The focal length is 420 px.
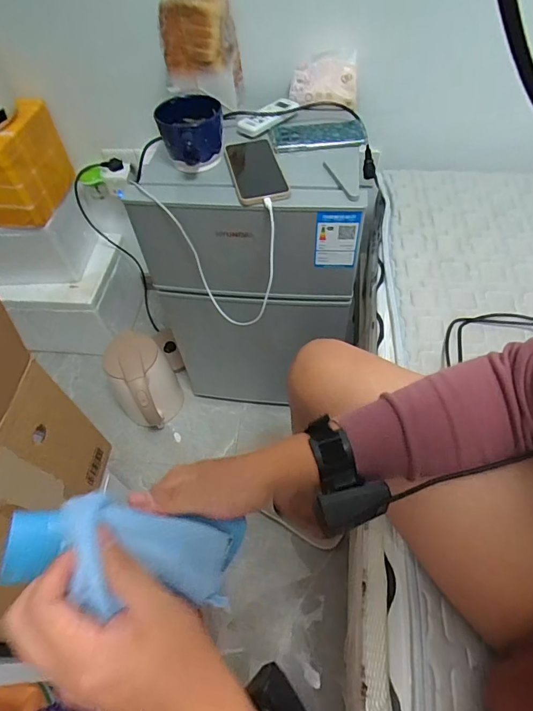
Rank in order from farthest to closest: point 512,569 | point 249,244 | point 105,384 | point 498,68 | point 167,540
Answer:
point 105,384
point 498,68
point 249,244
point 512,569
point 167,540

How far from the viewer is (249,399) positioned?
115.0 centimetres

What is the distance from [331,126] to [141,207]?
37.7 centimetres

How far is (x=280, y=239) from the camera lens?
2.211 feet

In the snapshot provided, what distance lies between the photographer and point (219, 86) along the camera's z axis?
0.775 metres

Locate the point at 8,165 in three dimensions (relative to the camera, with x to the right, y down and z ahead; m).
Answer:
(-0.536, -0.394, 0.867)

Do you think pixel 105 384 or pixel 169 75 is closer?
pixel 169 75

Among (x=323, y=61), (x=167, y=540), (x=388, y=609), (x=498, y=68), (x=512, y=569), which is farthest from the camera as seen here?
(x=498, y=68)

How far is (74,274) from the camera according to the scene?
1122 millimetres

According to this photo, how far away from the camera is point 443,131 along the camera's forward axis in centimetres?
109.0

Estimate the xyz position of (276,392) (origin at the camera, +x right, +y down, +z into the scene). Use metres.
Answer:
(0.028, 0.104, 1.165)

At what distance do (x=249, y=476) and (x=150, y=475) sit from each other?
0.772 metres

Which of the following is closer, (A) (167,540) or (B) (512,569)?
(A) (167,540)

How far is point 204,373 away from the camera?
3.701ft

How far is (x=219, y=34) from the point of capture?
703 millimetres

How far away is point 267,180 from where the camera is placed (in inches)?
35.52

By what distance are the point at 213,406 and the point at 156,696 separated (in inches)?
35.95

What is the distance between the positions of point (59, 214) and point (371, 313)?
0.811 metres

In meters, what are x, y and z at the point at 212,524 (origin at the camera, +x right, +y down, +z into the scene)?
(-0.045, 0.141, 0.346)

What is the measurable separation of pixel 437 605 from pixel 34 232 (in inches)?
42.74

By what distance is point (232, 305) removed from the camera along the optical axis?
811 millimetres

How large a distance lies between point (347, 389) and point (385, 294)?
0.292 metres

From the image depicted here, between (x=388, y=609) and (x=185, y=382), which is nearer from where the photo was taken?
(x=388, y=609)
